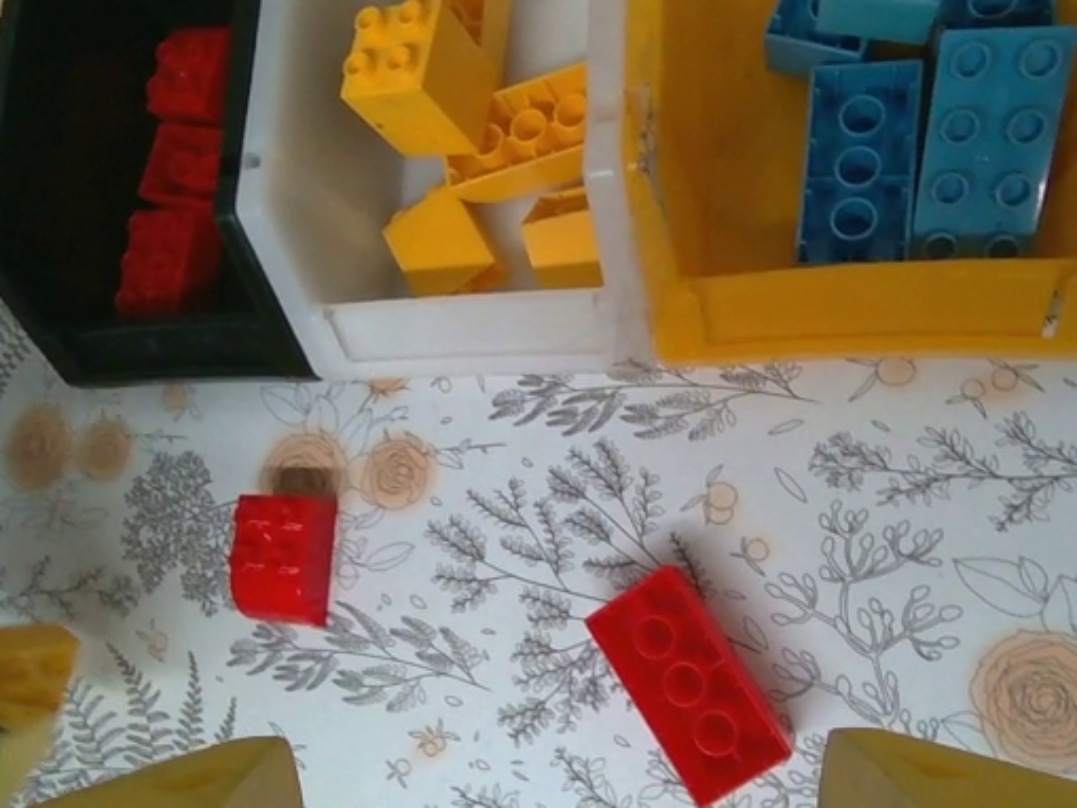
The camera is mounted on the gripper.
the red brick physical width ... 3.3 centimeters
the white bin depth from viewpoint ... 26.5 centimeters
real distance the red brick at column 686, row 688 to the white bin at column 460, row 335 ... 12.9 centimeters
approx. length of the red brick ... 6.4 centimeters
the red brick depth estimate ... 24.1 centimeters
